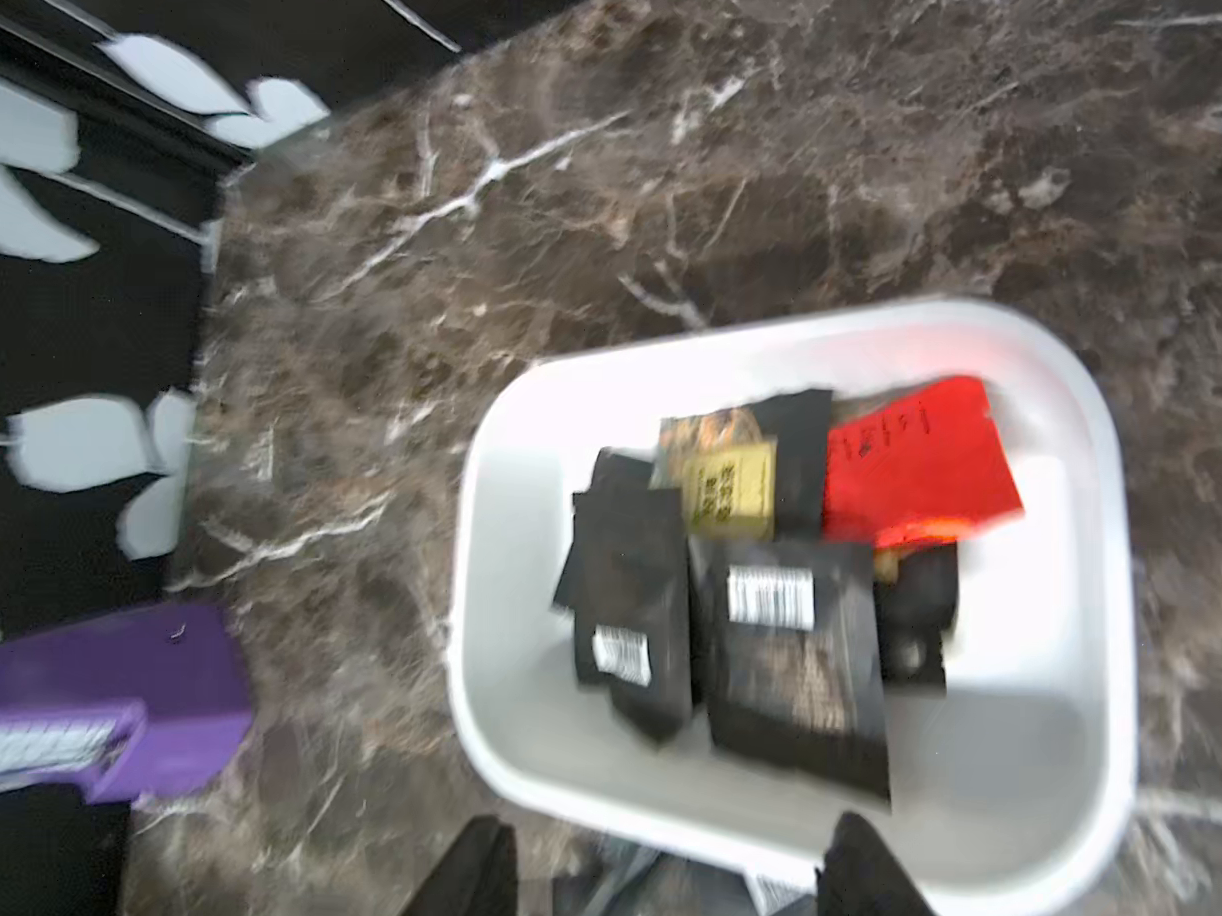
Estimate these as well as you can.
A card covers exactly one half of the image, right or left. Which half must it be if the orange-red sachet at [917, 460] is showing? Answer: left
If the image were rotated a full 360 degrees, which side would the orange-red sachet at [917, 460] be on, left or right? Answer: right
